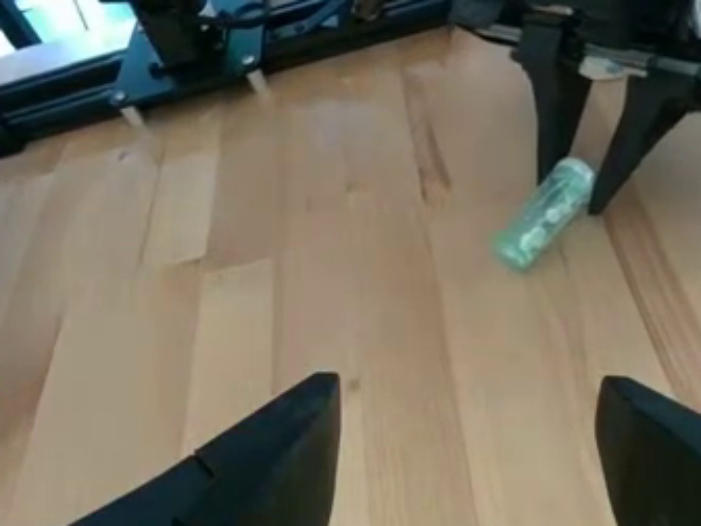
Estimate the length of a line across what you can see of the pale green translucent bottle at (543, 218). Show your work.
Physical size: about 6.6 cm
Endpoints: (506, 264), (587, 166)
Size in pixels = sqrt((587 - 506)^2 + (264 - 166)^2) = 127 px
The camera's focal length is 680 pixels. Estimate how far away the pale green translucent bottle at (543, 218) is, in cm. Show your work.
Depth = focal length * physical size / size in pixels = 680 * 6.6 / 127 = 35.3 cm
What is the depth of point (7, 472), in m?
0.36
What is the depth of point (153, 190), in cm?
48.3
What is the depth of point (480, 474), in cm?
29.6
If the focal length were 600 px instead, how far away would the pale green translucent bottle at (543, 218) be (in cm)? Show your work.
Depth = focal length * physical size / size in pixels = 600 * 6.6 / 127 = 31.2 cm
